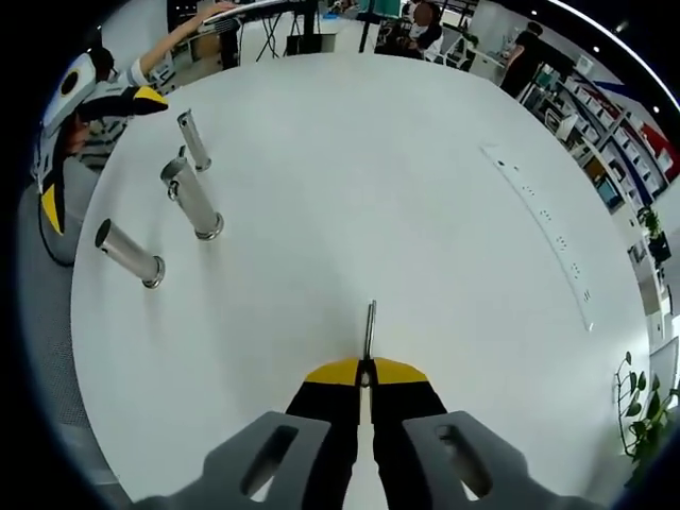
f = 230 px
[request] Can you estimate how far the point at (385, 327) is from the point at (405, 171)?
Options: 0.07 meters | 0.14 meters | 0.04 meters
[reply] 0.14 meters
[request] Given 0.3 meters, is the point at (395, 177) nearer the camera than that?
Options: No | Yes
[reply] Yes
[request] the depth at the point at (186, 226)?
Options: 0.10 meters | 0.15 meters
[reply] 0.15 meters
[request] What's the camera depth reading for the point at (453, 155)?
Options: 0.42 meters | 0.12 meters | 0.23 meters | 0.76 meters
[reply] 0.23 meters
